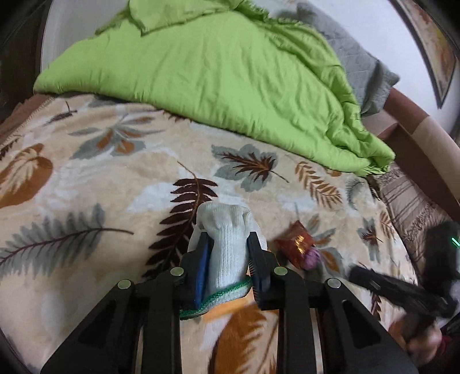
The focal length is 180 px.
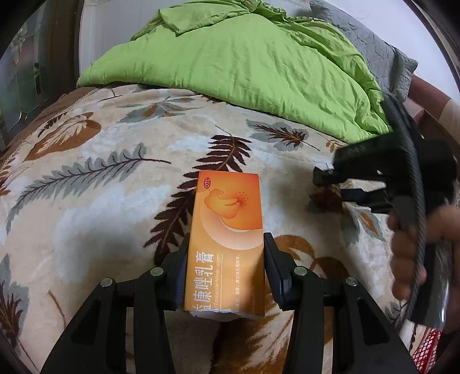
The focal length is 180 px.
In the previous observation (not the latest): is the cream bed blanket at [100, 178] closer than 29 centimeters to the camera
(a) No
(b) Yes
b
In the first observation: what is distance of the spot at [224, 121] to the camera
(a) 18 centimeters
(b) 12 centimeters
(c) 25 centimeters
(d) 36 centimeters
d
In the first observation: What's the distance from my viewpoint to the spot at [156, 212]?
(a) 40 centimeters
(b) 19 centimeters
b
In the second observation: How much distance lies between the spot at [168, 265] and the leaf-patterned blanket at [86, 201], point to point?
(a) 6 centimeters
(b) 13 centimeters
b
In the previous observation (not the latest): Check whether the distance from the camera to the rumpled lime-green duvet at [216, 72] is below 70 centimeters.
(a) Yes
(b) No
a
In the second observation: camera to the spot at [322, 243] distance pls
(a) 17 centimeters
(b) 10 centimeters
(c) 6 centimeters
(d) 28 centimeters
a
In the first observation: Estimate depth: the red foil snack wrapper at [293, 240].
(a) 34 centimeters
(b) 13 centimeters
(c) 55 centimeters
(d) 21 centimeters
d
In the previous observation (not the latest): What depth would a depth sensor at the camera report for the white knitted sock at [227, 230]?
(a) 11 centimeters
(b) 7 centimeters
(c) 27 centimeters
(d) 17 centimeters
a
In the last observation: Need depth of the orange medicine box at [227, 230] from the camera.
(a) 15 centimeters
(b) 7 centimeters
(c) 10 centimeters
c
